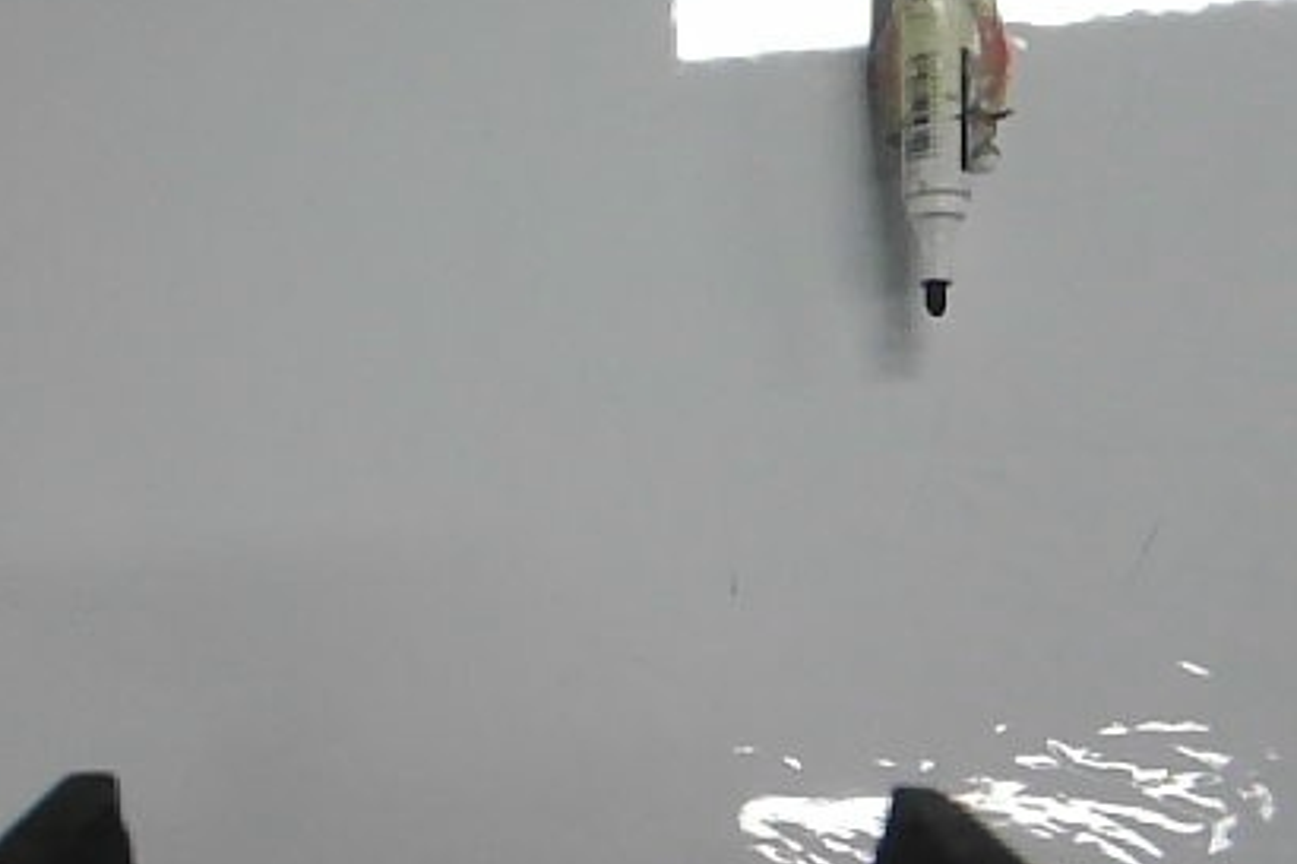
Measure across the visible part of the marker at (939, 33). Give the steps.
Real span: about 2.7 cm
Endpoints: (881, 33), (1004, 33)
Span in pixels = 1004 - 881 = 123 px
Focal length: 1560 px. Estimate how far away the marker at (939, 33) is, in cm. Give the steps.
Distance = focal length * real span / span in pixels = 1560 * 2.7 / 123 = 34.2 cm
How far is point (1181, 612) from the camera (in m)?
0.341
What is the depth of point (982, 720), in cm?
34.0
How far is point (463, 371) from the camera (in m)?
0.362
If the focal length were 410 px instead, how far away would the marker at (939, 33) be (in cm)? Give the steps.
Distance = focal length * real span / span in pixels = 410 * 2.7 / 123 = 9.0 cm
